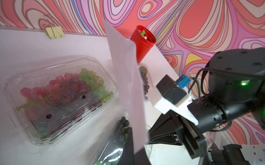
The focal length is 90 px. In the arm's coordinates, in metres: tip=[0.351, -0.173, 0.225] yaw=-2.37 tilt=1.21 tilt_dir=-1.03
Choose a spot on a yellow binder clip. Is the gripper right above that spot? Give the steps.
Yellow binder clip: at (54, 33)
Going straight down, the gripper lands at: (91, 149)
Error right in the picture ≈ -0.220 m
Error up in the picture ≈ 0.324 m
Picture right, in the arm's axes = (cos(yaw), sin(yaw)) = (cos(-2.37), sin(-2.37)) = (-0.717, -0.697)
Picture up, in the arm's axes = (-sin(yaw), cos(yaw)) = (0.697, -0.717)
Move = error right × picture right + error up × picture up = -0.220 × (-0.717, -0.697) + 0.324 × (0.697, -0.717) = (0.384, -0.079) m
New position = tip + move = (0.351, -0.173) + (0.384, -0.079) = (0.735, -0.252) m
Distance to move = √(0.384² + (-0.079)²) = 0.392 m
Lined up (within 0.02 m)? 0.392 ≥ 0.02, so no
